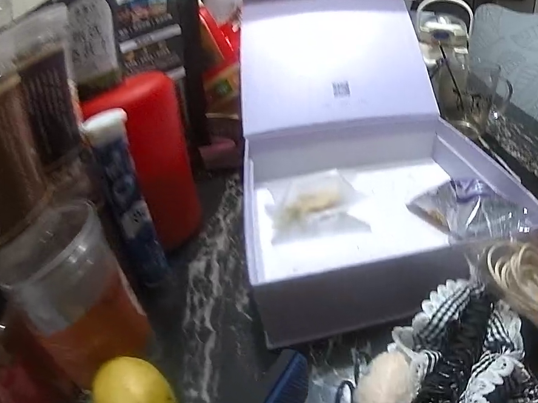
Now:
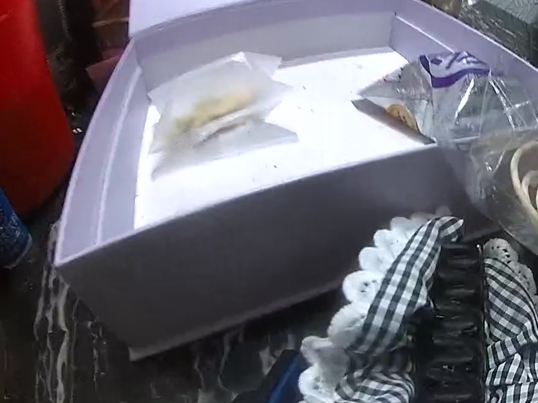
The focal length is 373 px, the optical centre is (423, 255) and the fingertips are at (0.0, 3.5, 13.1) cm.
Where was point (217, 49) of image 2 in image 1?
[310, 155]
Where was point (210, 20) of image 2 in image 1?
[304, 135]
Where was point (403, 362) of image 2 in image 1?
[441, 344]
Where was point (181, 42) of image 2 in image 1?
[283, 146]
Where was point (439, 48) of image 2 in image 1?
[464, 169]
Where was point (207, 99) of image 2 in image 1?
[310, 196]
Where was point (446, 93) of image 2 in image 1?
[464, 207]
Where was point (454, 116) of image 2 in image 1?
[466, 224]
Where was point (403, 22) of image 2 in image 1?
[441, 141]
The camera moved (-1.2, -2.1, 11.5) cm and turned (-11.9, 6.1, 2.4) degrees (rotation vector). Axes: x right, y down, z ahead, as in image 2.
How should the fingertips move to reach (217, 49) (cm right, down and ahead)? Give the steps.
Same point in image 1: (310, 155)
Lens distortion: too large to triangulate
Depth ≈ 21.8 cm
Right of the camera ≈ -15.5 cm
Down from the camera ≈ -15.5 cm
Offset = (right, down, depth) - fingertips = (-15.5, -15.5, 21.8) - (0.0, 3.5, 13.1) = (-15.5, -19.0, 8.7) cm
Would the fingertips close on that exact spot? no
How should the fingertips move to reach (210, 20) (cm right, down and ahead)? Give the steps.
Same point in image 1: (304, 135)
Lens distortion: too large to triangulate
Depth ≈ 19.8 cm
Right of the camera ≈ -15.5 cm
Down from the camera ≈ -17.1 cm
Offset = (right, down, depth) - fingertips = (-15.5, -17.1, 19.8) - (0.0, 3.5, 13.1) = (-15.5, -20.6, 6.7) cm
Would the fingertips close on that exact spot? no
